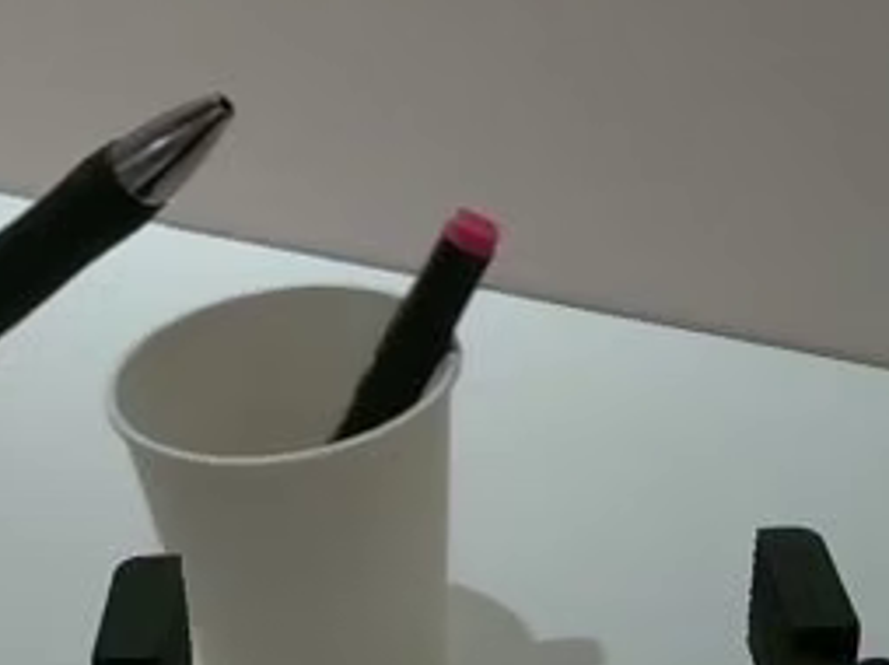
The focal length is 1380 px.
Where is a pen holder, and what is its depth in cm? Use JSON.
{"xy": [309, 537], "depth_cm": 32.1}
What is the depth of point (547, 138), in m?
0.567
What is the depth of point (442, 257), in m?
0.337
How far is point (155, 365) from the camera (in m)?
0.366
